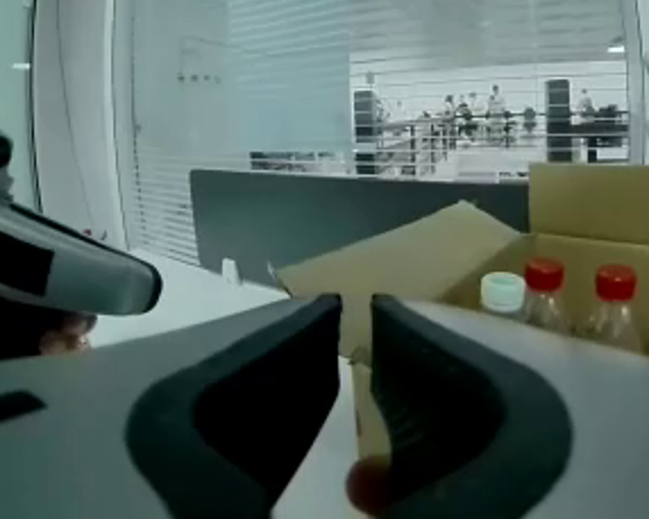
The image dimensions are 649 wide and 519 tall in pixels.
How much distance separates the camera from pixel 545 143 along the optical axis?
45.1 centimetres

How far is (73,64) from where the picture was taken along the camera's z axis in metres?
1.579

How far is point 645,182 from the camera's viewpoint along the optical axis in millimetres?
262

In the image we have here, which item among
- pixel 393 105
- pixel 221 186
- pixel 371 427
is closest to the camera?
pixel 371 427

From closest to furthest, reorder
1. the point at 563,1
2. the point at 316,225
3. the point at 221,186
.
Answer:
the point at 563,1
the point at 316,225
the point at 221,186

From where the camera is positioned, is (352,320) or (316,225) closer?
(352,320)

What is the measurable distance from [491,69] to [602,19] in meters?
0.196

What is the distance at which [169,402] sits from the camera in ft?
0.195

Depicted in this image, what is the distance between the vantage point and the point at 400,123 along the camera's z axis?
55.4cm

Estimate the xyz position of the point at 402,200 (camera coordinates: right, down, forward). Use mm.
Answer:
(125, -90, 537)

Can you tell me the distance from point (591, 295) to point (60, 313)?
477 millimetres

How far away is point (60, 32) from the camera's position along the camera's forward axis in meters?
1.433

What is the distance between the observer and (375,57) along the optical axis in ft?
1.719

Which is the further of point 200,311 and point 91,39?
point 91,39

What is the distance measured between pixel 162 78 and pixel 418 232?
0.815 metres

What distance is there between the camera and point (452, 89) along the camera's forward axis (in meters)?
0.485

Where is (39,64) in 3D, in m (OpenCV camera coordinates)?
(-1.499, -0.840, 1.285)

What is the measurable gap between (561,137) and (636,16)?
21.7 cm

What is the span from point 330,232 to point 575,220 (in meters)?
0.395

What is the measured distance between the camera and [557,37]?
370mm

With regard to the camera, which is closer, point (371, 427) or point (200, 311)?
point (371, 427)

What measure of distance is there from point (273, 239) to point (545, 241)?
0.485m

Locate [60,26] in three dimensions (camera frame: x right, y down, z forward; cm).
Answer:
(-161.3, -119.3, 141.6)
